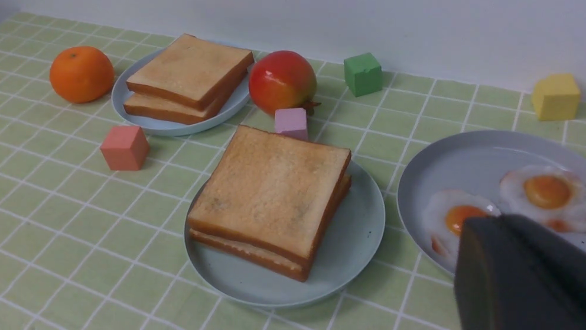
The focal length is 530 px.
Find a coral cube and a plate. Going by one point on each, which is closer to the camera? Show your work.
Coral cube: at (126, 147), depth ≈ 57.6 cm
Plate: at (257, 287), depth ≈ 46.1 cm
Comparison: 46.1 < 57.6
Answer: plate
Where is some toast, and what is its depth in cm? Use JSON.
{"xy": [189, 71], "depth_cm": 66.5}
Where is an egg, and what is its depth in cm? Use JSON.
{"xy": [546, 193], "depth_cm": 48.0}
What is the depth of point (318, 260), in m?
0.472
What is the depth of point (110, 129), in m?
0.662
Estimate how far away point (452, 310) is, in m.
0.423
